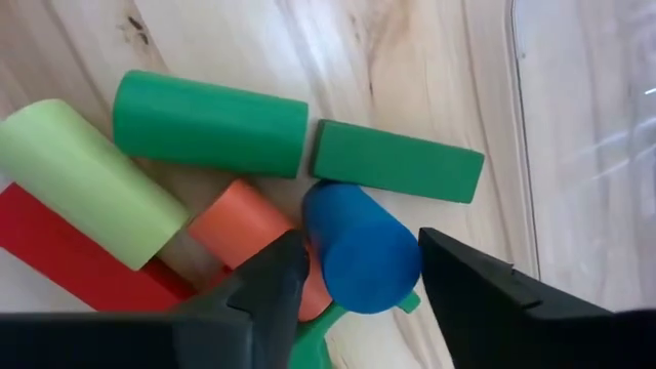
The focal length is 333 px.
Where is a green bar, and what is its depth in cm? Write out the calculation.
Pixel: (398, 161)
Endpoints: (391, 191), (401, 136)
Size in pixels = sqrt((401 - 391)^2 + (191 - 136)^2) = 56 px
Physical size: about 2.4 cm
Distance = focal length * physical size / size in pixels = 333 * 2.4 / 56 = 14.3 cm
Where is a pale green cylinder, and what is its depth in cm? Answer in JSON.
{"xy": [87, 179], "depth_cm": 10.8}
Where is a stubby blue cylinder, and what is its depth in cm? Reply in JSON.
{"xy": [361, 249], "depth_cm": 9.3}
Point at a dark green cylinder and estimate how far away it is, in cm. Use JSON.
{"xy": [210, 123], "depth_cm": 10.9}
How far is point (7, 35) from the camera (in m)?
0.12
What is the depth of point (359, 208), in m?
0.11
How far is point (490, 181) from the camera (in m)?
0.17
